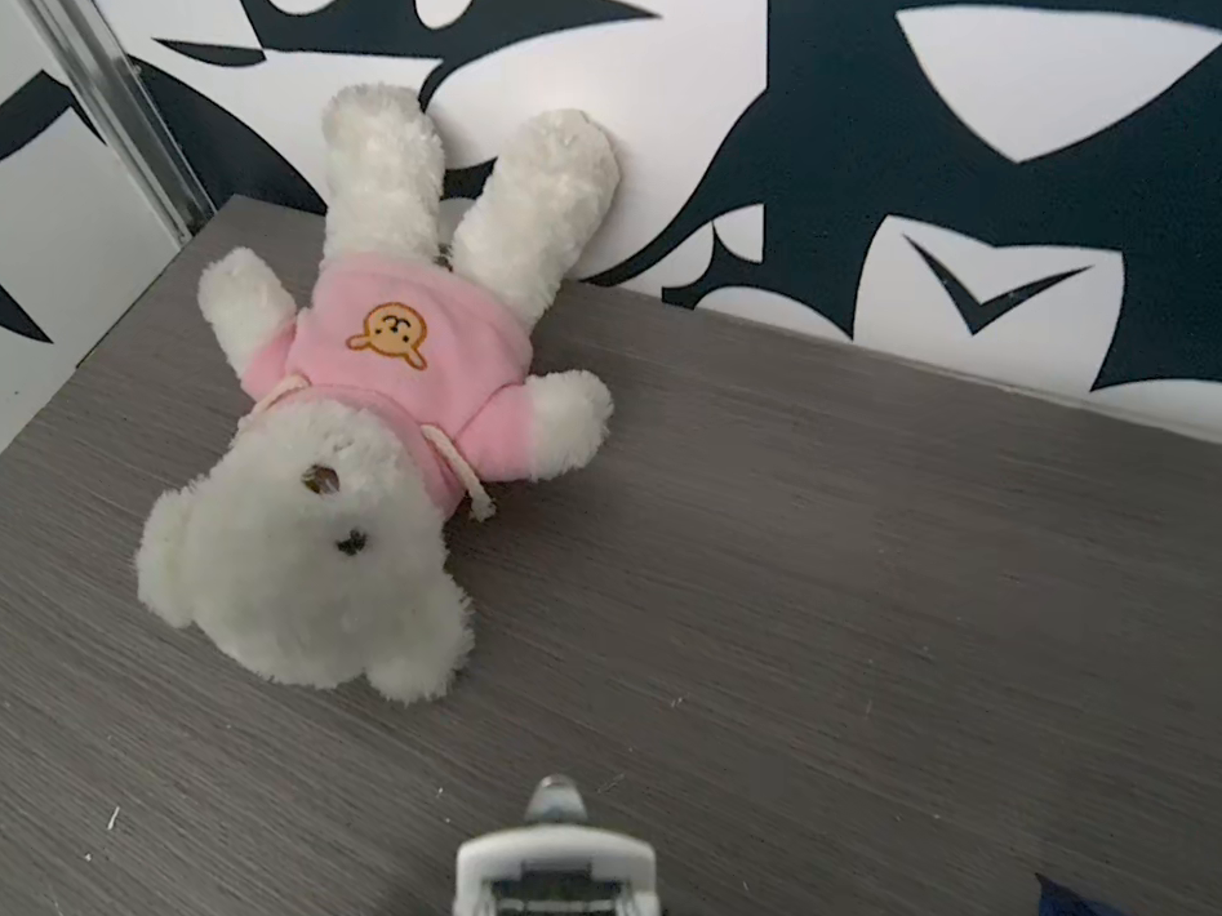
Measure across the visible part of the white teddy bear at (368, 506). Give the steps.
Real span ≈ 26.7 cm
Edges: (327, 686), (442, 187)
Span in the image = √((442 − 327)² + (686 − 187)²) = 512 px
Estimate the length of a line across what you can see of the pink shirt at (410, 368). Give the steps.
Real span ≈ 13.0 cm
Edges: (307, 308), (531, 439)
Span in the image = √((531 − 307)² + (439 − 308)²) = 259 px
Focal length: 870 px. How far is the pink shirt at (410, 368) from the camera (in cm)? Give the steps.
Depth = focal length × real span ÷ span in the image = 870 × 13.0 ÷ 259 = 43.7 cm
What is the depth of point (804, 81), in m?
0.41
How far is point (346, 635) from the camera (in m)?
0.38
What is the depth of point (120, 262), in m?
0.69
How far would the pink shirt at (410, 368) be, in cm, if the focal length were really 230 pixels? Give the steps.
Depth = focal length × real span ÷ span in the image = 230 × 13.0 ÷ 259 = 11.5 cm
